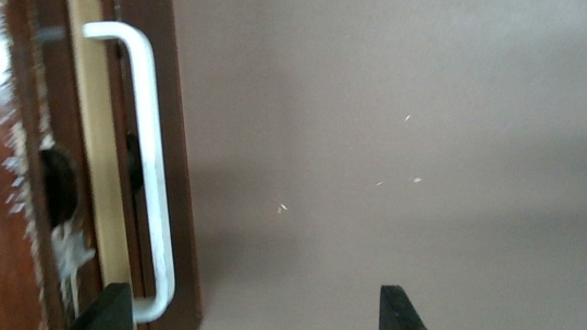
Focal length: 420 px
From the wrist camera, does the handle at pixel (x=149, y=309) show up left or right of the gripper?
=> The answer is left.
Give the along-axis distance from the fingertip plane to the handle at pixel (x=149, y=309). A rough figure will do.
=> Around 6 cm forward.
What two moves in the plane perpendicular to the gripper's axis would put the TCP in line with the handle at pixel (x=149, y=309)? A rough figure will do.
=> Go 6 cm left and 3 cm down.
